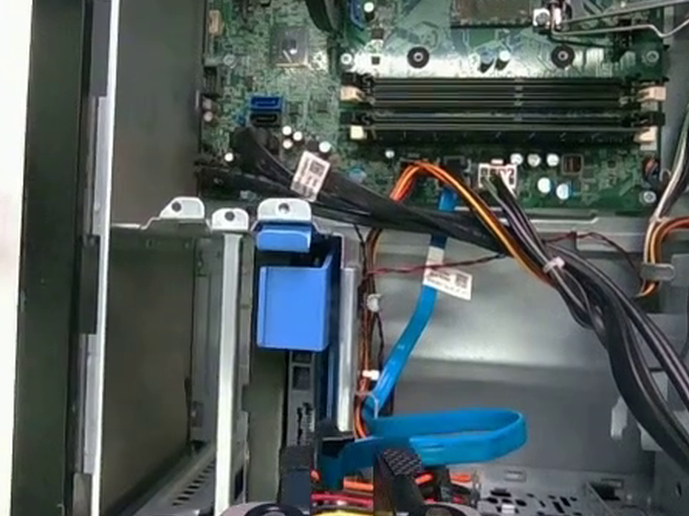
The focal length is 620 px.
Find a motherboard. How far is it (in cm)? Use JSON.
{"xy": [466, 14], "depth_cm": 33.0}
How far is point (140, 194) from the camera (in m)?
0.262
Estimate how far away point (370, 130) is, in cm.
31.3
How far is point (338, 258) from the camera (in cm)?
20.9
